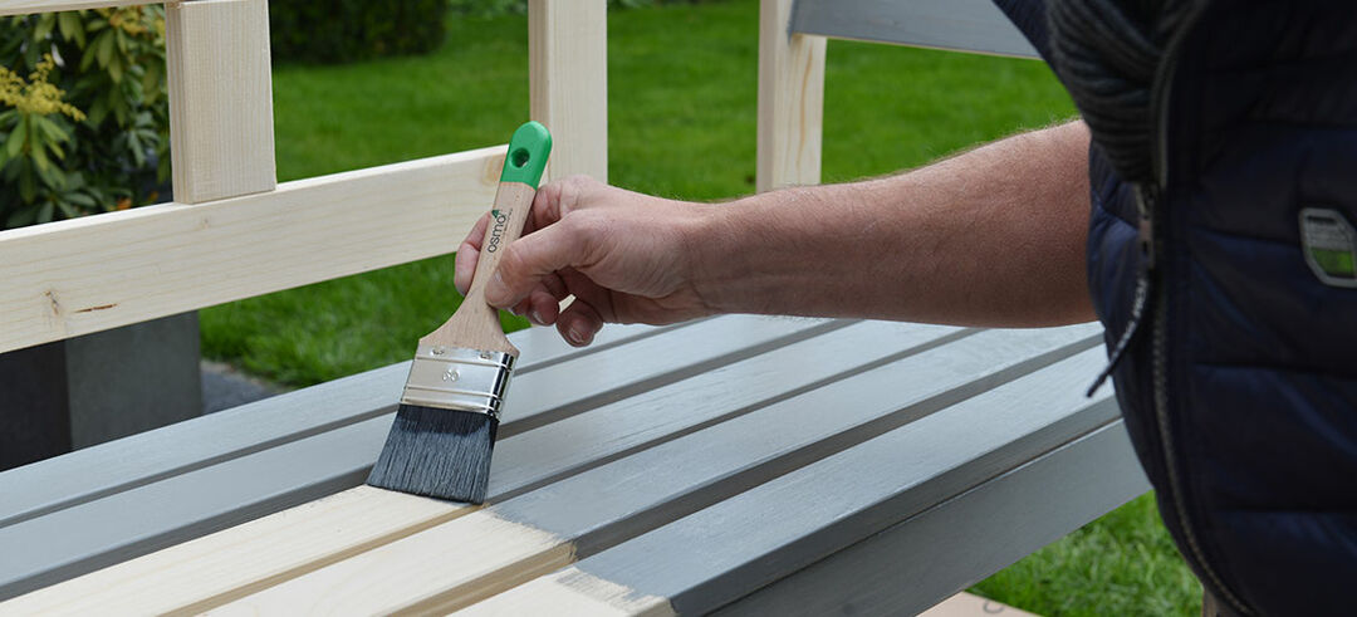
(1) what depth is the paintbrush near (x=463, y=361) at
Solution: About 122.8 cm
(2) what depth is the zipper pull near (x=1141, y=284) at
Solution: About 101.0 cm
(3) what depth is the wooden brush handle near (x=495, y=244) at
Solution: About 128.4 cm
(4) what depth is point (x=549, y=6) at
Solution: About 154.0 cm
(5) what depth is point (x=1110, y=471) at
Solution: About 140.4 cm
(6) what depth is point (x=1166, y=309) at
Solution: About 101.0 cm
